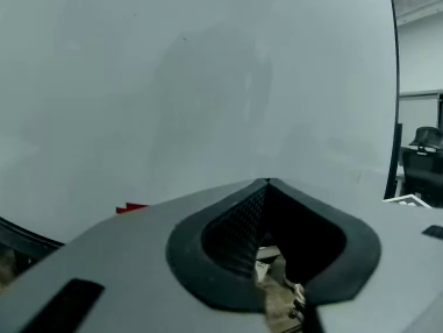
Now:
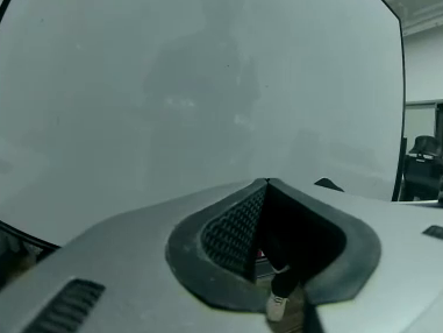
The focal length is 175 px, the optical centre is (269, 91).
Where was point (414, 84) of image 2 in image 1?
[413, 74]
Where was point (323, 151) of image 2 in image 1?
[271, 139]
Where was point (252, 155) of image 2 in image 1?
[158, 136]
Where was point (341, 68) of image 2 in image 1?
[300, 32]
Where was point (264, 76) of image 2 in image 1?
[177, 36]
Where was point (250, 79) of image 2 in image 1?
[157, 41]
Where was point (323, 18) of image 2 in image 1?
out of view
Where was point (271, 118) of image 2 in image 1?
[185, 89]
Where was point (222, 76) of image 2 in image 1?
[123, 37]
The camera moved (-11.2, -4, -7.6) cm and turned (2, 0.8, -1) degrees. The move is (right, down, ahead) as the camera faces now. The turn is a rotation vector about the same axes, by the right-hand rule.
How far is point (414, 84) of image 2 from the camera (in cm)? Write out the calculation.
In image 1: (413, 74)
Lens distortion: too large to triangulate
Depth by eye ≈ 216.3 cm
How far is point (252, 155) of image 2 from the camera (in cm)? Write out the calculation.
In image 1: (158, 136)
Lens distortion: too large to triangulate
Depth by eye ≈ 25.9 cm
